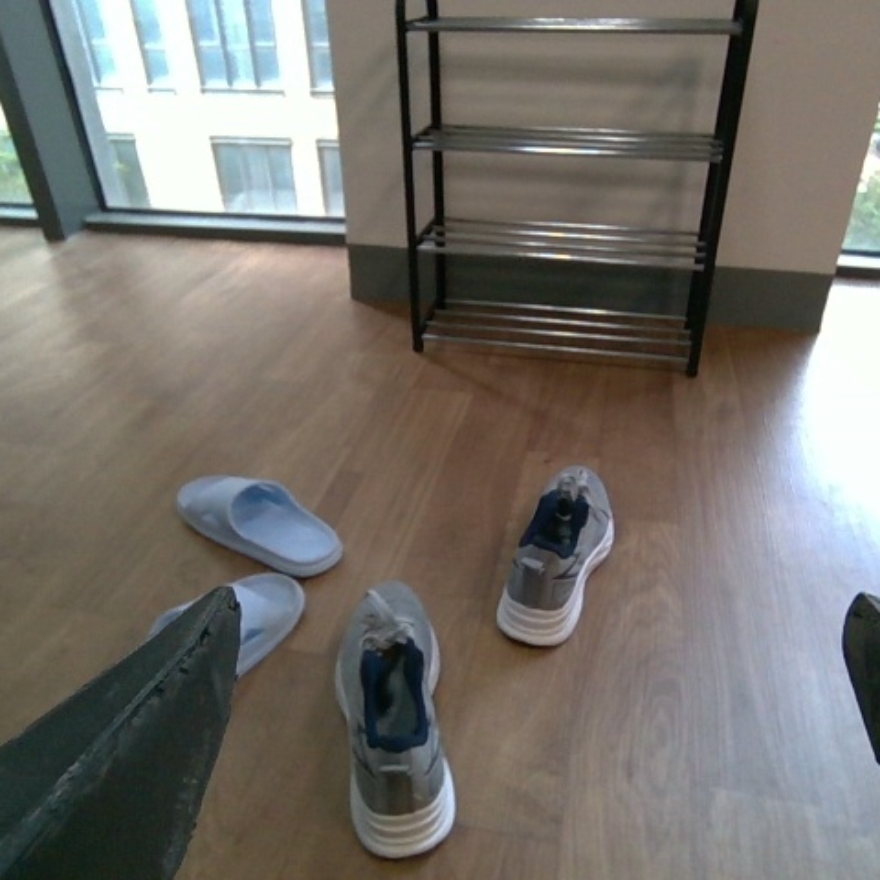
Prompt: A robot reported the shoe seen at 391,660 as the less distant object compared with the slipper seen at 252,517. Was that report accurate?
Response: yes

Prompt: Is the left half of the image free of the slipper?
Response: no

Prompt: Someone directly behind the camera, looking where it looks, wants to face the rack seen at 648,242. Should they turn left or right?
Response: right

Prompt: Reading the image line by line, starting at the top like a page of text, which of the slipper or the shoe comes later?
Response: the shoe

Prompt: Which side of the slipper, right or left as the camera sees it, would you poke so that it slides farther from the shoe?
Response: right

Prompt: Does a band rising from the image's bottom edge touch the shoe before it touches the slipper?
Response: yes

